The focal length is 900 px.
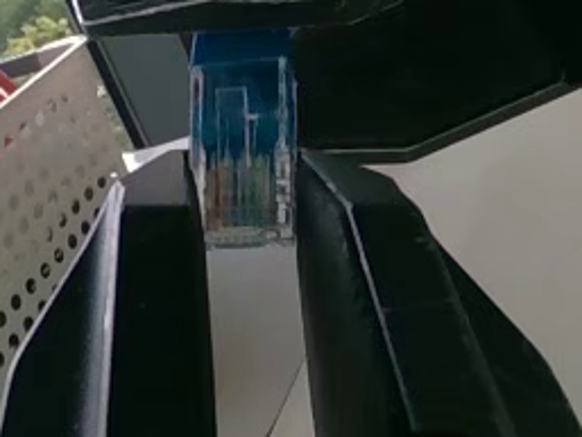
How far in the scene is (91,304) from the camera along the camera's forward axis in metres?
0.070

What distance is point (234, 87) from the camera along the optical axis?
9.5 centimetres

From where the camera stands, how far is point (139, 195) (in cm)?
8.0

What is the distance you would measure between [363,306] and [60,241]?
416mm

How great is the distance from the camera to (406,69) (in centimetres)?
12.8

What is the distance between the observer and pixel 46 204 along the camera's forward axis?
0.460 meters

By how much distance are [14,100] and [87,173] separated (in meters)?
0.064

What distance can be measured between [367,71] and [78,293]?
0.229 feet

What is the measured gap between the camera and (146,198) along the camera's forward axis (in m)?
0.080

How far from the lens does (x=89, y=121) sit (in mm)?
498

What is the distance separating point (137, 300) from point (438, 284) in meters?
0.023

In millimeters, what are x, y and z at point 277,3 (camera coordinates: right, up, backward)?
(-1, 21, -84)

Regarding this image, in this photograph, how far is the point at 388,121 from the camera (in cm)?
12.9

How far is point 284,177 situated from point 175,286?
25 mm

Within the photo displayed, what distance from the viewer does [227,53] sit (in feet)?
0.309

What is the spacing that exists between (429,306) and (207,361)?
0.68 inches

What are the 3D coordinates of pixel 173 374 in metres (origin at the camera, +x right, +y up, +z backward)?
(-0.009, -0.011, -0.065)

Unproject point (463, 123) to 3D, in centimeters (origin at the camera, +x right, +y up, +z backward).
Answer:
(2.4, 1.4, -12.9)
